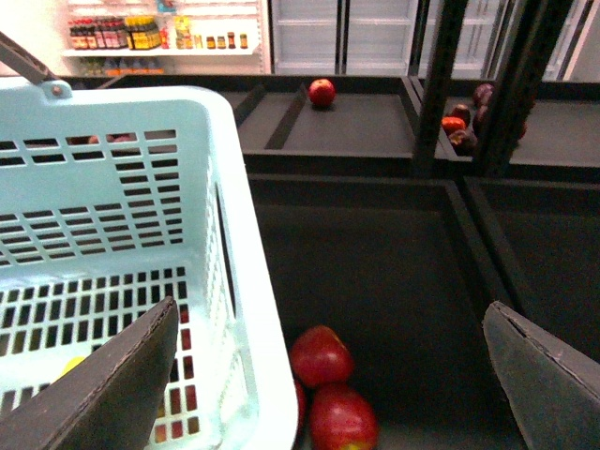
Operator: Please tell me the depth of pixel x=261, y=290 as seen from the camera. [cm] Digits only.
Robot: 20.3
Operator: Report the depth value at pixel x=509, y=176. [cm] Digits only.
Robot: 86.6
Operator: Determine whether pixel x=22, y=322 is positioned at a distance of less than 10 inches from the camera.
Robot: no
